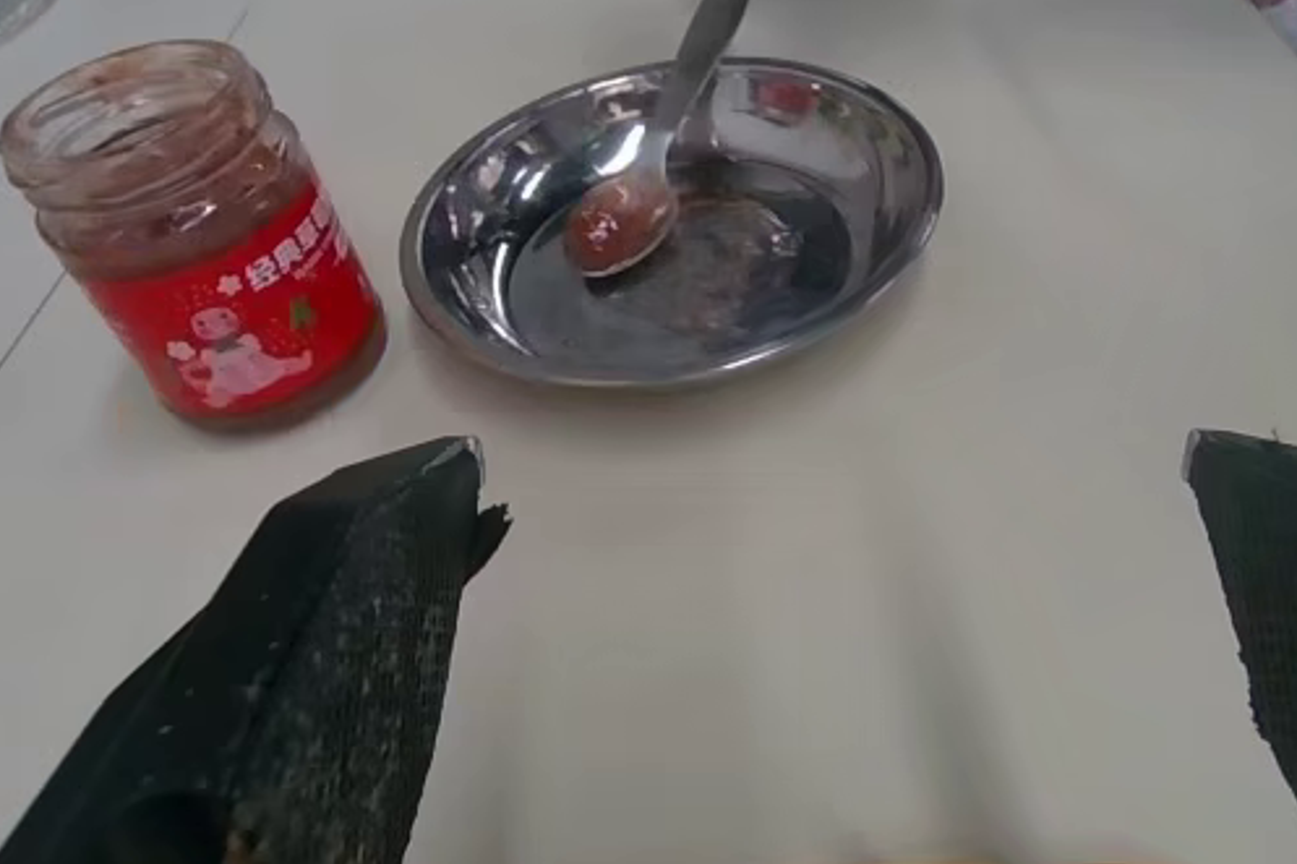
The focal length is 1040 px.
What is the longest measurement of the jar? Tell me briefly. -> Looks like 9.0 cm.
The jar width? Tell me briefly. -> Probably around 5.7 cm.
How distant is the jar from the spoon? Tell me briefly. -> Looks like 14.2 cm.
Depth-wise, which is further back, the spoon or the jar? Answer in a sentence. -> The spoon is the more distant one.
